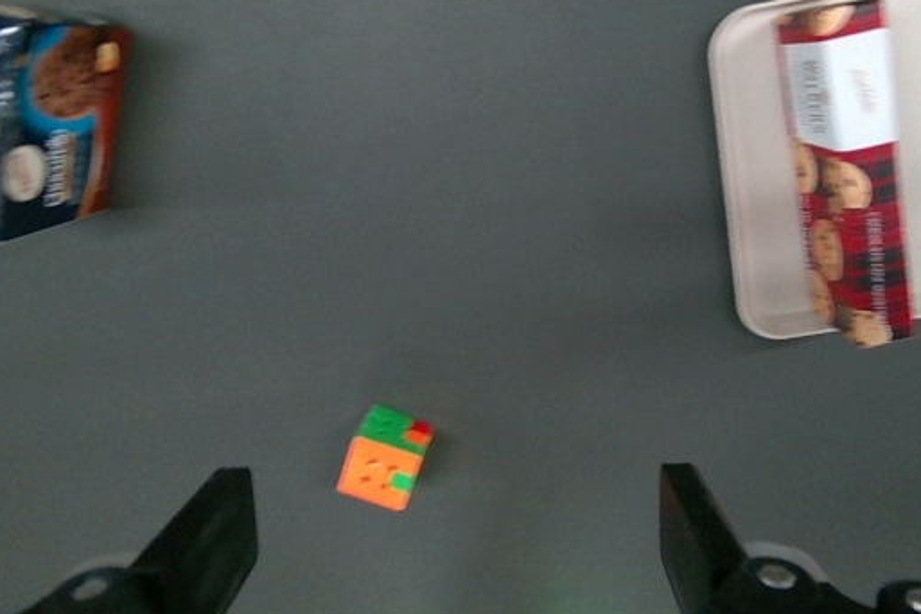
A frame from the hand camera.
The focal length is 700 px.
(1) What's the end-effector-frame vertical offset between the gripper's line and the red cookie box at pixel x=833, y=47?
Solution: Up: 12.7 centimetres
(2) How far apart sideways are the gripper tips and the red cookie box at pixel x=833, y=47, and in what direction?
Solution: Right: 21.5 centimetres
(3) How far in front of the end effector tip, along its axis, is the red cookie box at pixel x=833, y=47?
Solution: 28.2 centimetres
